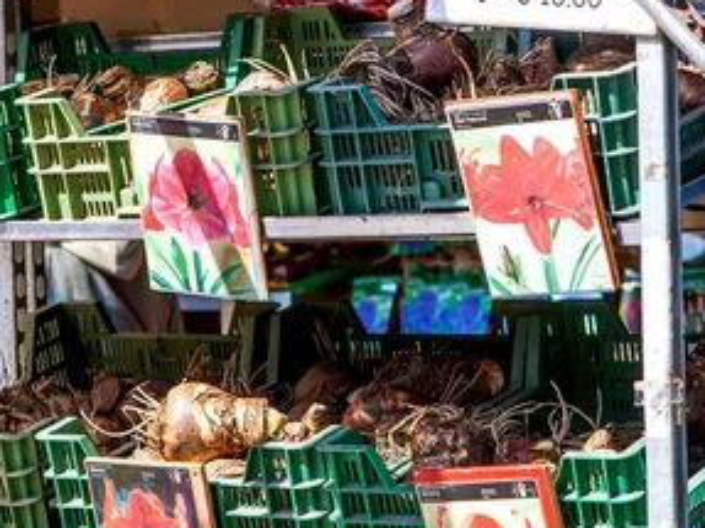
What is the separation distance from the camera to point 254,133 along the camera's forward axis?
9.99ft

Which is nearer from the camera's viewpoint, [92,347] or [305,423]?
[305,423]

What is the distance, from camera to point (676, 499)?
2660 millimetres

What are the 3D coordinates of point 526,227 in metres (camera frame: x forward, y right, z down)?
(2.77, 0.25, -0.05)

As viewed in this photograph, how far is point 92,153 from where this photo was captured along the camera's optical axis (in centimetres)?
327

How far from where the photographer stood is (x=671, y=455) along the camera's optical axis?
2.65 metres

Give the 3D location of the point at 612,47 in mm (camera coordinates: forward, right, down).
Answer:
(3011, 402, -334)

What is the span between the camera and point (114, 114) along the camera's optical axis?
3.41 m

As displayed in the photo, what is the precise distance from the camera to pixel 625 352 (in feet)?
11.9

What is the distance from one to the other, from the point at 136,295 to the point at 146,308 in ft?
0.20

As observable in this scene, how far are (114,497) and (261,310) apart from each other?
84 cm

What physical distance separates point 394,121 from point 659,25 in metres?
0.63

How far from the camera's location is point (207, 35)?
380cm

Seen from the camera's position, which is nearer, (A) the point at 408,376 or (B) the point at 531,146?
(B) the point at 531,146

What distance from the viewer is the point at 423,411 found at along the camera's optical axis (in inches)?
127

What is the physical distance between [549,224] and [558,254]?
4 centimetres

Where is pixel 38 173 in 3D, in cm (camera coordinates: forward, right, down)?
(331, -53, -15)

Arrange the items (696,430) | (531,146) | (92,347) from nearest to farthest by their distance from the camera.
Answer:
(531,146)
(696,430)
(92,347)

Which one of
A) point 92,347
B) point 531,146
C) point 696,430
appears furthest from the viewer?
point 92,347

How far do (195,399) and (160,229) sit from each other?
0.96 feet

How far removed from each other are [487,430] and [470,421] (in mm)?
47

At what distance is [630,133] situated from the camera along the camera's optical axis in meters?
2.77

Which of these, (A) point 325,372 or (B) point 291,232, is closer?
(B) point 291,232
